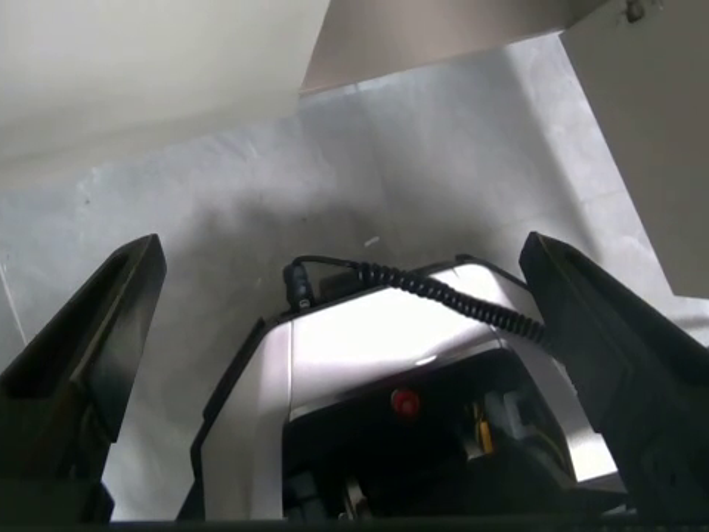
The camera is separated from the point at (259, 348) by 18.4 inches.
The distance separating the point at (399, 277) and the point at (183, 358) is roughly 15.2 inches.
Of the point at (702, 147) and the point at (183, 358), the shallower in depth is the point at (702, 147).
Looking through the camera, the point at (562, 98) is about 32.4 inches away.
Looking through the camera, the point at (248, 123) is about 26.3 inches away.
